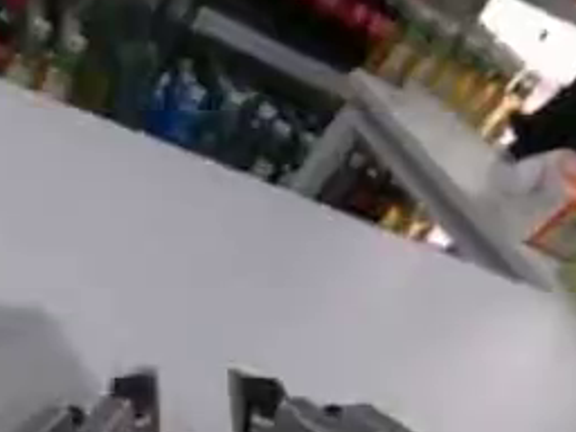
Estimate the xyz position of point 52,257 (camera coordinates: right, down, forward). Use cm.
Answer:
(-12.3, 2.2, 37.5)

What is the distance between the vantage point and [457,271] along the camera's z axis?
77.7cm

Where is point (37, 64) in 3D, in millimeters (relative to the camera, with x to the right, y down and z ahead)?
(-440, -267, 1247)

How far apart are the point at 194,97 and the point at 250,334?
40.40 inches

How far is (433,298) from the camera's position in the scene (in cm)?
67.3

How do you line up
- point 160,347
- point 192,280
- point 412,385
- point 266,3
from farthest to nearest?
point 266,3
point 412,385
point 192,280
point 160,347

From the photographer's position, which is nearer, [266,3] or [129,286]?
[129,286]

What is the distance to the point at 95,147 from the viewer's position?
0.50 m

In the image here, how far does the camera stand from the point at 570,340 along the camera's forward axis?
81.7 cm

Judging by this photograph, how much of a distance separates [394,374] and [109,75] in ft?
3.05

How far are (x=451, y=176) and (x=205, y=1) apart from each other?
54.0 cm

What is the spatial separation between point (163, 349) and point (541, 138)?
1.31 metres

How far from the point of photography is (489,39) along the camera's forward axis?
1735 millimetres

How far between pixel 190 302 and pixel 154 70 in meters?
0.89

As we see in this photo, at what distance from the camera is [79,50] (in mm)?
1273

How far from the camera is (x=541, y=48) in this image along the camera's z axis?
1.93 meters

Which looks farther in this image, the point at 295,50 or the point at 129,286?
the point at 295,50

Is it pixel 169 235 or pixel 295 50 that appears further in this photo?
pixel 295 50

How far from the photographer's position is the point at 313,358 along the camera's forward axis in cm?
46.3

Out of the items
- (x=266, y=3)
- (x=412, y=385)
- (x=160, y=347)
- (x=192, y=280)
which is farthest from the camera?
(x=266, y=3)

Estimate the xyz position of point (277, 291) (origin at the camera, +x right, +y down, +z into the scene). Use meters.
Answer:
(-0.009, 0.050, 0.503)

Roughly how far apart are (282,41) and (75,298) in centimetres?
112.4

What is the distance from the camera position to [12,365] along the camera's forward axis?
300 millimetres
